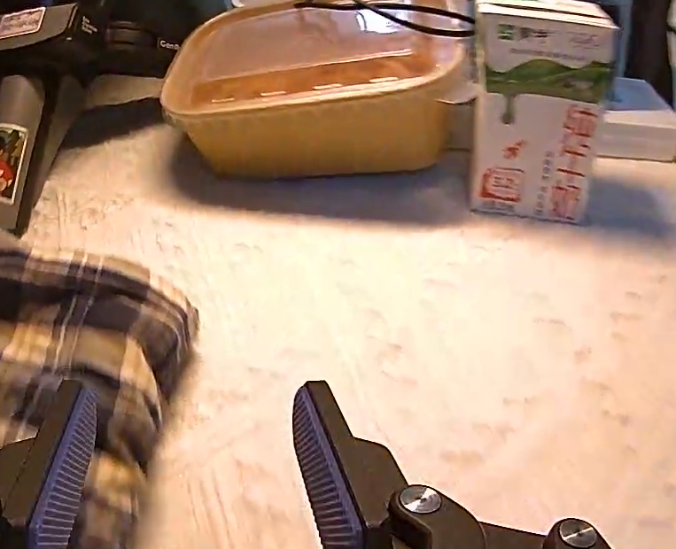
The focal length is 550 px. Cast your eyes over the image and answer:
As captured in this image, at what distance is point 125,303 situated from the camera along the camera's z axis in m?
0.186

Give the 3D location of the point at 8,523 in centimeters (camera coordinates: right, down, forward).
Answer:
(-4.7, 3.9, 6.4)

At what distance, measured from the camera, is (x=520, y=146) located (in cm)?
25.4

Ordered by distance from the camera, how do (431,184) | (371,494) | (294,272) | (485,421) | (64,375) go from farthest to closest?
(431,184) > (294,272) > (485,421) > (64,375) > (371,494)

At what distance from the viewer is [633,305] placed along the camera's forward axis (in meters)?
0.231

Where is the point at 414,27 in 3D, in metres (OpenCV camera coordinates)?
(0.044, -0.122, 0.256)

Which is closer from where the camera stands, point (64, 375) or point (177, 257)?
point (64, 375)

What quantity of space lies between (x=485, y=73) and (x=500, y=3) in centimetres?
3.6

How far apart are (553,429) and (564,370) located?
0.094 ft

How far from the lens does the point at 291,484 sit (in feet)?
0.584

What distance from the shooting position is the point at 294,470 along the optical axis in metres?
0.182

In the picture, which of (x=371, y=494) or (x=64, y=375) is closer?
(x=371, y=494)

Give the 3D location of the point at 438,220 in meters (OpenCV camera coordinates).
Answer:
(0.052, -0.027, 0.277)

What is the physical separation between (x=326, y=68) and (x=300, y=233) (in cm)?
8.5

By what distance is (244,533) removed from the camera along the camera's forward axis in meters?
0.164

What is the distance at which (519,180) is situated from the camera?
0.266 meters

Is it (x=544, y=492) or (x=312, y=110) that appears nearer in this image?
(x=544, y=492)

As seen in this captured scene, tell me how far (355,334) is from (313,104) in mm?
110

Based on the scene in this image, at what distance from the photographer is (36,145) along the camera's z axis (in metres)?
0.278

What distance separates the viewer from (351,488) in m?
0.087

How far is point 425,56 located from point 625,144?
6.18 inches

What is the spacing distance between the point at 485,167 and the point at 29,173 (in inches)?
9.89

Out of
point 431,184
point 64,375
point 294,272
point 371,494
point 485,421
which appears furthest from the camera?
point 431,184
